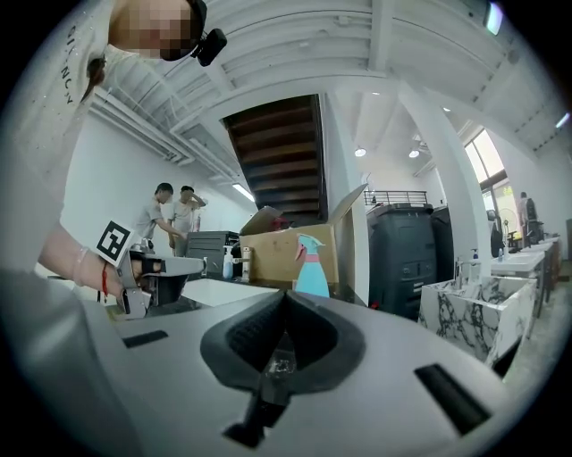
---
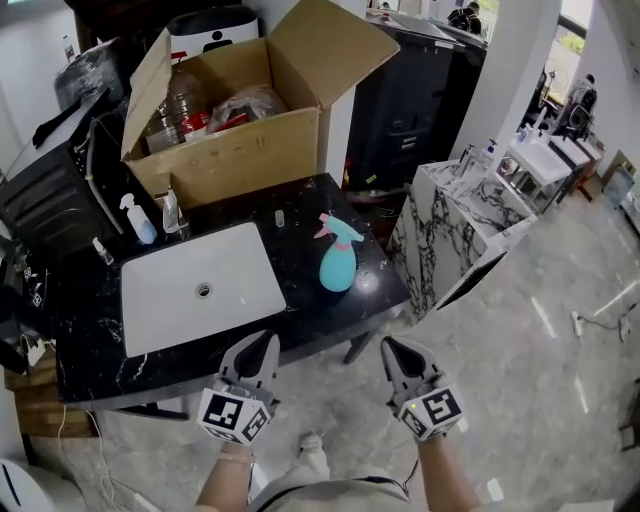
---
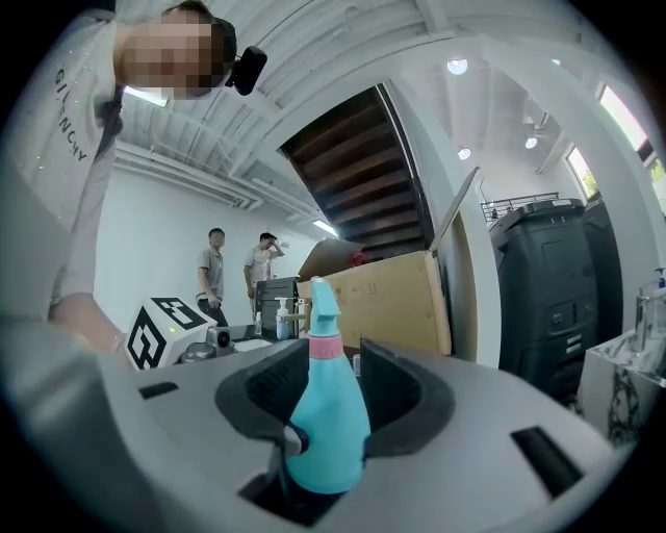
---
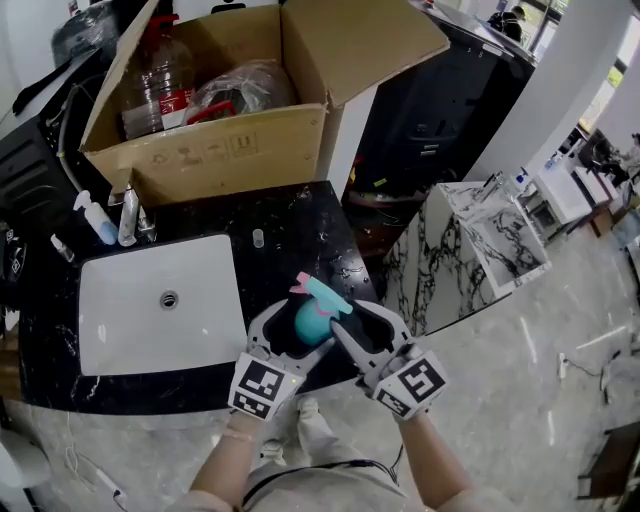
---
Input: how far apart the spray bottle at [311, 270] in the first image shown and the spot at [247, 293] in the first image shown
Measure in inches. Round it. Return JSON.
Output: {"answer_in": 12}
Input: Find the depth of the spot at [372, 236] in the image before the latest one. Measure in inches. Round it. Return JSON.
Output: {"answer_in": 93}
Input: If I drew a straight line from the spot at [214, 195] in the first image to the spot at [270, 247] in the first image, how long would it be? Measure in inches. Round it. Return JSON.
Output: {"answer_in": 118}
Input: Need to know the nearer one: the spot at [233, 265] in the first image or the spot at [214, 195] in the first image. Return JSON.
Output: {"answer": "spot at [233, 265] in the first image"}
